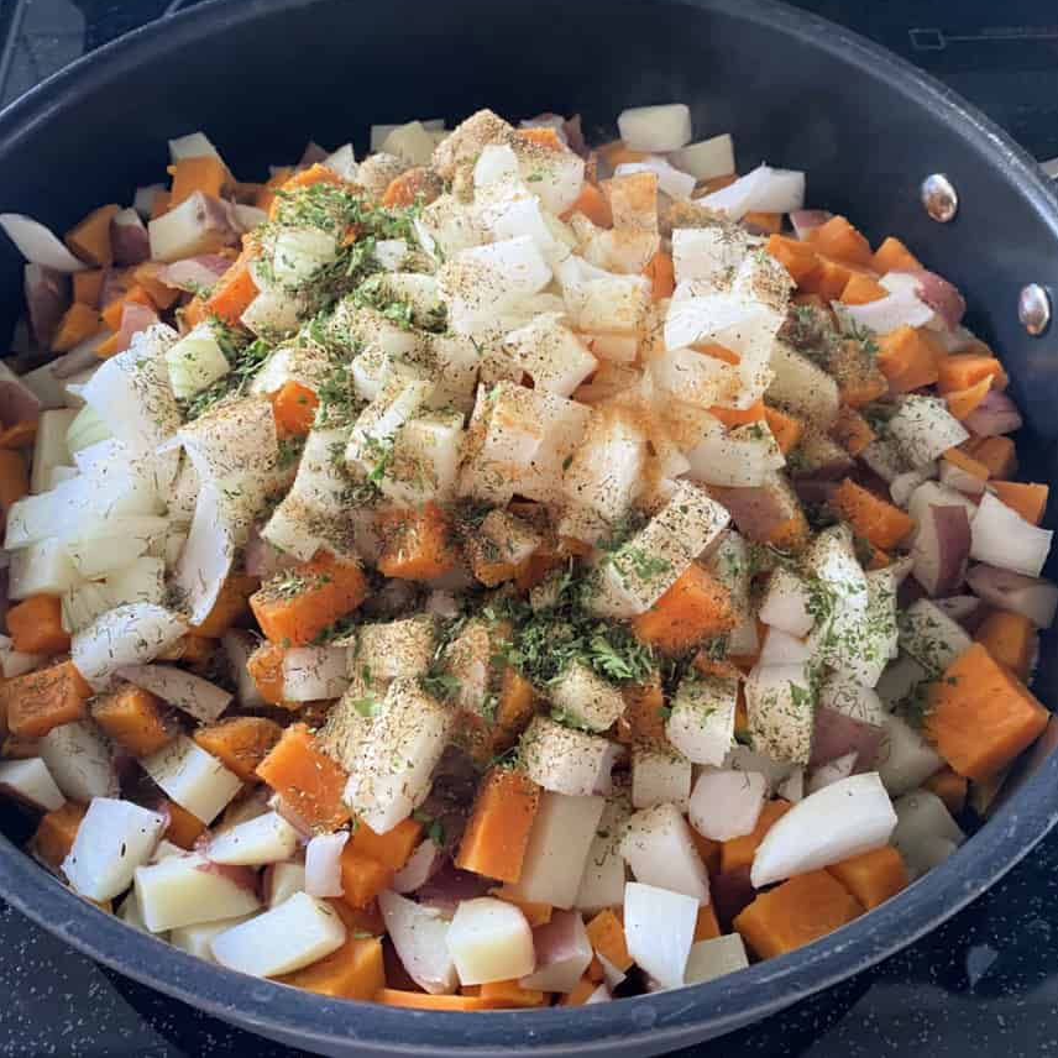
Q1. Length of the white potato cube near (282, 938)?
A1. 1.0 inches.

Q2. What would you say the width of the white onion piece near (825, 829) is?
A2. 0.6 inches.

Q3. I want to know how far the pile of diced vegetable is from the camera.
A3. 15.0 inches.

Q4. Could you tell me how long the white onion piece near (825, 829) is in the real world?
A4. 1.3 inches.

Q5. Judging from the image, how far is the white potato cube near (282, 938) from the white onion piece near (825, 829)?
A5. 4.4 inches.

